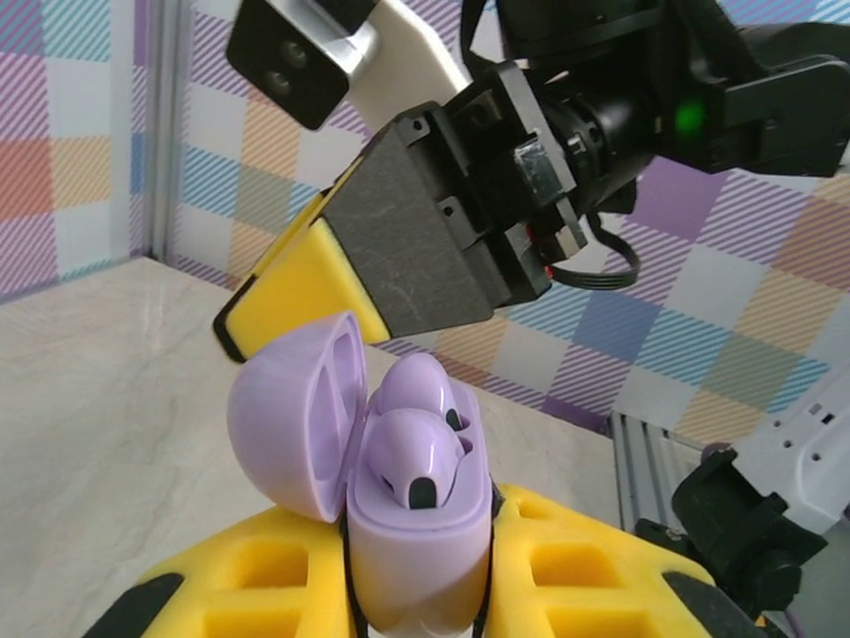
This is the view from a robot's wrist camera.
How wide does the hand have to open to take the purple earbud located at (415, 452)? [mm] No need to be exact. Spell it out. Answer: fourteen millimetres
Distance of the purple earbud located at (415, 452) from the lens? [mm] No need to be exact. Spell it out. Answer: seventy-one millimetres
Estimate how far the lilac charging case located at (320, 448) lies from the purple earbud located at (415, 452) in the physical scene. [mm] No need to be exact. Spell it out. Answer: thirteen millimetres
